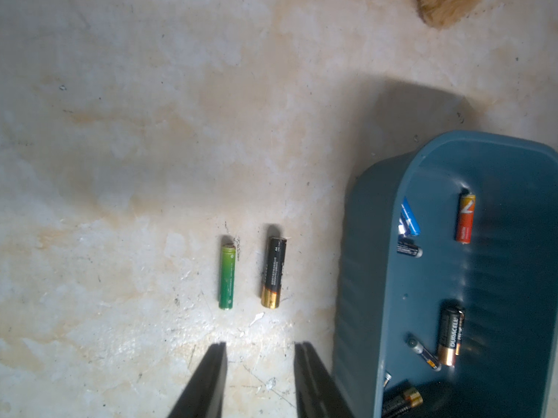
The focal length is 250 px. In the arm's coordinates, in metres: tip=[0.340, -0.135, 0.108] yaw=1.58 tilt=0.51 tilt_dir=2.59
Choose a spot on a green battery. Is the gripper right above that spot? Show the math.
Green battery: at (227, 249)
Spot straight below the gripper: (233, 285)
Offset right in the image ≈ -0.004 m
Offset up in the image ≈ 0.024 m
Image right, in the arm's axes = (cos(yaw), sin(yaw)) = (cos(1.58), sin(1.58)) = (-0.009, 1.000)
Image up, in the arm's axes = (-sin(yaw), cos(yaw)) = (-1.000, -0.009)
Move = offset right * image right + offset up * image up = -0.004 * (-0.009, 1.000) + 0.024 * (-1.000, -0.009) = (-0.024, -0.004) m
New position = tip + move = (0.340, -0.135) + (-0.024, -0.004) = (0.316, -0.139) m
Length of the move = sqrt((-0.024)^2 + (-0.004)^2) = 0.024 m
Lined up (within 0.02 m)? 0.024 >= 0.02, so no
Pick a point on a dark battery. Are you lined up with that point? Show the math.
Dark battery: at (276, 243)
Spot straight below the gripper: (233, 285)
Offset right in the image ≈ 0.030 m
Offset up in the image ≈ 0.027 m
Image right, in the arm's axes = (cos(yaw), sin(yaw)) = (cos(1.58), sin(1.58)) = (-0.009, 1.000)
Image up, in the arm's axes = (-sin(yaw), cos(yaw)) = (-1.000, -0.009)
Move = offset right * image right + offset up * image up = 0.030 * (-0.009, 1.000) + 0.027 * (-1.000, -0.009) = (-0.027, 0.030) m
New position = tip + move = (0.340, -0.135) + (-0.027, 0.030) = (0.313, -0.105) m
Length of the move = sqrt((-0.027)^2 + 0.030^2) = 0.040 m
Lined up (within 0.02 m)? 0.040 >= 0.02, so no
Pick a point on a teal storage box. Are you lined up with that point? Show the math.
Teal storage box: at (503, 274)
Spot straight below the gripper: (233, 285)
Offset right in the image ≈ 0.237 m
Offset up in the image ≈ -0.007 m, after correcting for the viewing angle (in raw pixels, the point is above the landing spot)
Image right, in the arm's axes = (cos(yaw), sin(yaw)) = (cos(1.58), sin(1.58)) = (-0.009, 1.000)
Image up, in the arm's axes = (-sin(yaw), cos(yaw)) = (-1.000, -0.009)
Move = offset right * image right + offset up * image up = 0.237 * (-0.009, 1.000) + (-0.007) * (-1.000, -0.009) = (0.005, 0.237) m
New position = tip + move = (0.340, -0.135) + (0.005, 0.237) = (0.345, 0.102) m
Length of the move = sqrt(0.005^2 + 0.237^2) = 0.237 m
Lined up (within 0.02 m)? 0.237 >= 0.02, so no
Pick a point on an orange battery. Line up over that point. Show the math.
Orange battery: at (466, 209)
Spot straight below the gripper: (233, 285)
Offset right in the image ≈ 0.214 m
Offset up in the image ≈ 0.047 m
Image right, in the arm's axes = (cos(yaw), sin(yaw)) = (cos(1.58), sin(1.58)) = (-0.009, 1.000)
Image up, in the arm's axes = (-sin(yaw), cos(yaw)) = (-1.000, -0.009)
Move = offset right * image right + offset up * image up = 0.214 * (-0.009, 1.000) + 0.047 * (-1.000, -0.009) = (-0.049, 0.214) m
New position = tip + move = (0.340, -0.135) + (-0.049, 0.214) = (0.291, 0.079) m
Length of the move = sqrt((-0.049)^2 + 0.214^2) = 0.220 m
Lined up already (within 0.02 m)? 0.220 >= 0.02, so no
